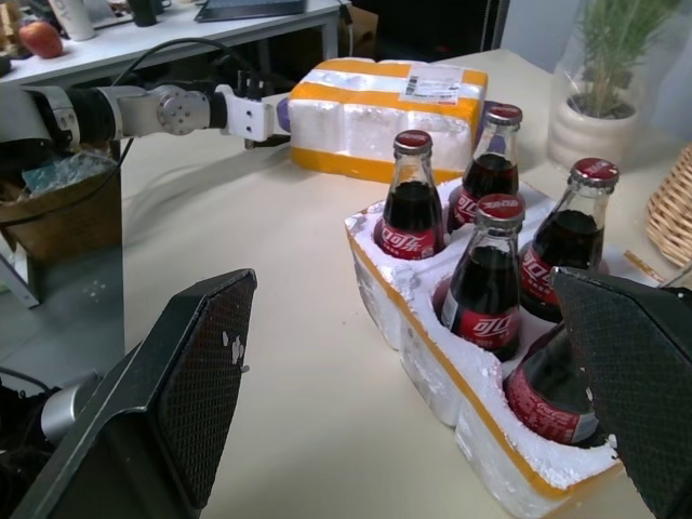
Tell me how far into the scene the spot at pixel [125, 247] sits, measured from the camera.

50.2 centimeters

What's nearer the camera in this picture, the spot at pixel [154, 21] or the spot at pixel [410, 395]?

The spot at pixel [410, 395]

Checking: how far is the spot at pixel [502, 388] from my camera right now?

25.7 centimeters

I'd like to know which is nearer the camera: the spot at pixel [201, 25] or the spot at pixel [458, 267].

The spot at pixel [458, 267]

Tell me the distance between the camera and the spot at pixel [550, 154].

58.4 centimeters

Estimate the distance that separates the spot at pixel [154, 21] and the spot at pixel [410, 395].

124.1 centimeters

